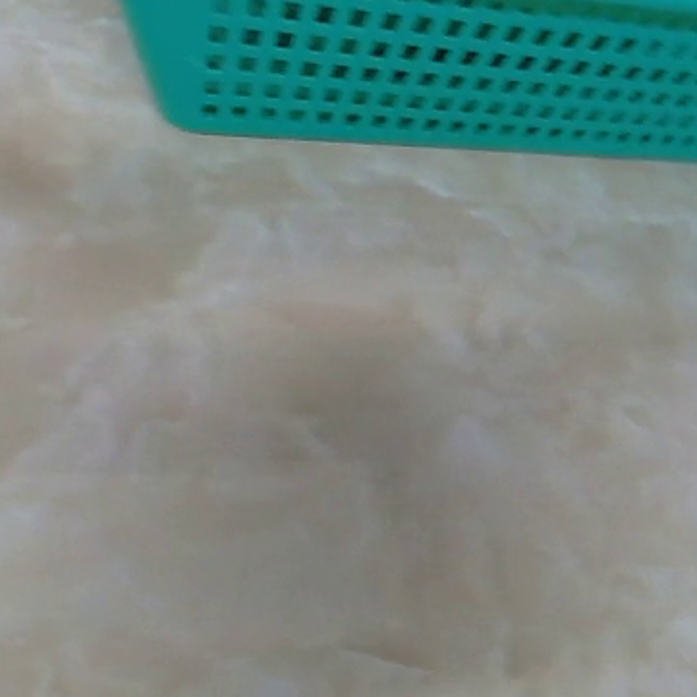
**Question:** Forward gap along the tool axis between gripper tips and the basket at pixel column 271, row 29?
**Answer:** Around 18 centimetres to go.

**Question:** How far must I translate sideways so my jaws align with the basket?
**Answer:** Just about 3 centimetres to the left.

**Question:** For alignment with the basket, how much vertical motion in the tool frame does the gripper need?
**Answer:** 3 centimetres up.

